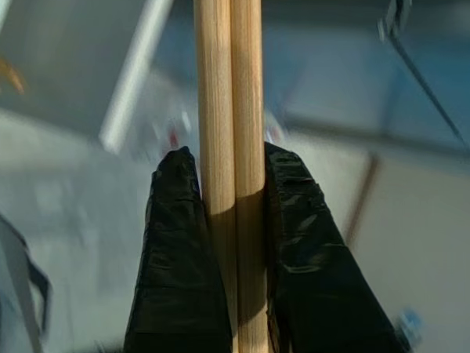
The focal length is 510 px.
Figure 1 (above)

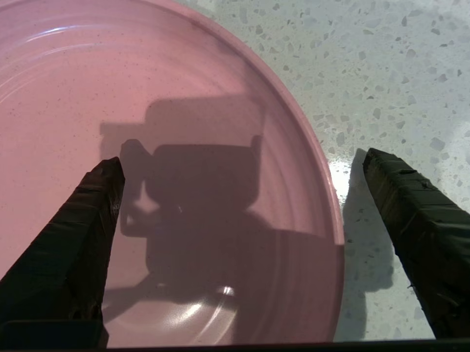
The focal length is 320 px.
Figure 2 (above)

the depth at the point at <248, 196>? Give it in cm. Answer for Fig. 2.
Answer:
13.2 cm
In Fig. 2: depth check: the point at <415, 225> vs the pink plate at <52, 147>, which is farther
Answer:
The pink plate at <52, 147>
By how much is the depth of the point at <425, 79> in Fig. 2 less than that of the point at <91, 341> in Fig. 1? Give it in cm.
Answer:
134.3 cm
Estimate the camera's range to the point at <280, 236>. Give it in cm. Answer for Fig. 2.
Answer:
13.1 cm
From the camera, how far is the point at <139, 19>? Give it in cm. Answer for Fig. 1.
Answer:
42.1 cm
